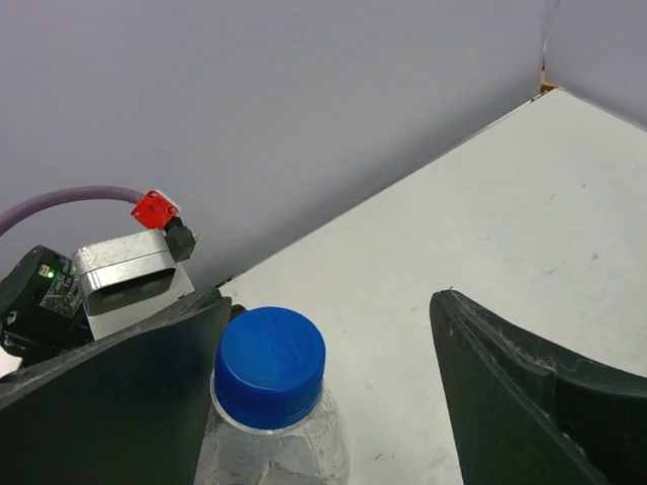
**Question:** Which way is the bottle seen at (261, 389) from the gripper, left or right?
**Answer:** Left

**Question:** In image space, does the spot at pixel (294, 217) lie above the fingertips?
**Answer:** Yes

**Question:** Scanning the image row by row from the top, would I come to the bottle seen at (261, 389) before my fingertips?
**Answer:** No

